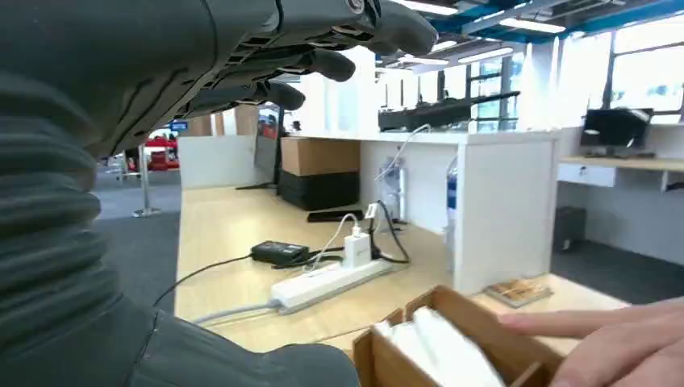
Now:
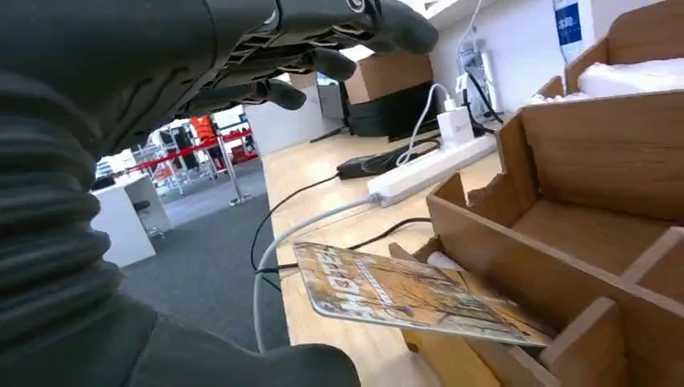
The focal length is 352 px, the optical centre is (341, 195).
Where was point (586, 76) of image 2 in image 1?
[417, 315]
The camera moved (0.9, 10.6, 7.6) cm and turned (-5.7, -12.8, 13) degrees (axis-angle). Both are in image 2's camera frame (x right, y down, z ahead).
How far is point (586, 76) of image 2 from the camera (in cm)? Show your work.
Same point in image 1: (417, 315)
Lens distortion: small
Without the rotation = (417, 315) rotated by (5.7, 12.8, -13) degrees = (525, 255)
Disparity in y = 255 - 76 = 179 px
Pixels from centre = 255 - 195 = 60 px
Depth = (focal length · move down - pixels from centre · move ahead) / disparity = (352 · 10.6 - 60 · 7.6) / 179 = (3731.2 - 456) / 179 = 3275.2 / 179 = 18.3 cm
